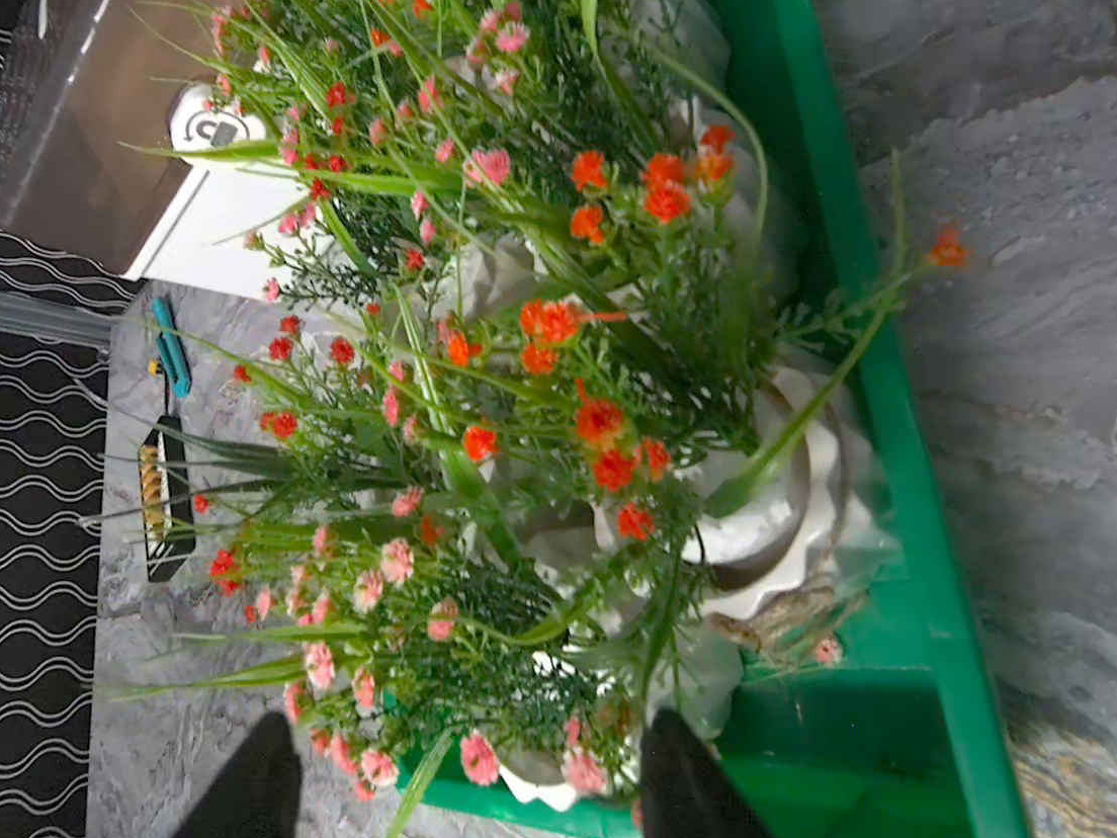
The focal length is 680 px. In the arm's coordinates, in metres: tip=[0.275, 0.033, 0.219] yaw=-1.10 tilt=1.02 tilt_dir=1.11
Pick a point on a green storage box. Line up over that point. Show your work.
Green storage box: at (868, 765)
Going straight down, the gripper lands at: (887, 658)
Gap right in the picture ~ -0.011 m
Gap up in the picture ~ -0.033 m
Picture right, in the arm's axes = (cos(yaw), sin(yaw)) = (cos(-1.10), sin(-1.10)) = (0.454, -0.891)
Picture up, in the arm's axes = (-sin(yaw), cos(yaw)) = (0.891, 0.454)
Move = gap right * picture right + gap up * picture up = -0.011 * (0.454, -0.891) + (-0.033) * (0.891, 0.454) = (-0.034, -0.005) m
Target = tip + move = (0.275, 0.033) + (-0.034, -0.005) = (0.241, 0.028) m
Length of the move = sqrt((-0.034)**2 + (-0.005)**2) = 0.034 m
Lined up before the move (within 0.02 m)? 0.034 >= 0.02, so no
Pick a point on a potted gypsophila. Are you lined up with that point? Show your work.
Potted gypsophila: at (544, 415)
Going straight down, the gripper lands at: (887, 658)
Gap right in the picture ~ -0.037 m
Gap up in the picture ~ 0.062 m
Picture right, in the arm's axes = (cos(yaw), sin(yaw)) = (cos(-1.10), sin(-1.10)) = (0.454, -0.891)
Picture up, in the arm's axes = (-sin(yaw), cos(yaw)) = (0.891, 0.454)
Move = gap right * picture right + gap up * picture up = -0.037 * (0.454, -0.891) + 0.062 * (0.891, 0.454) = (0.038, 0.061) m
Target = tip + move = (0.275, 0.033) + (0.038, 0.061) = (0.313, 0.094) m
Length of the move = sqrt(0.038**2 + 0.061**2) = 0.072 m
Lined up (within 0.02 m)? 0.072 >= 0.02, so no
